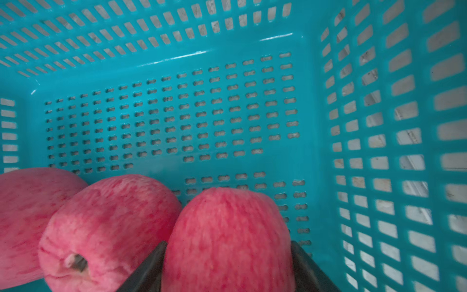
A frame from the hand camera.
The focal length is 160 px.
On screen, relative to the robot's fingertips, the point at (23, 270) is lower.
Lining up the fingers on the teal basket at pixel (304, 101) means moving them 63 millimeters right and 62 millimeters up.
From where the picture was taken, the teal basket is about 137 millimeters away.
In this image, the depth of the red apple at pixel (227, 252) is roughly 67 millimeters.
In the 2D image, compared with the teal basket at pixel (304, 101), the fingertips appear lower.
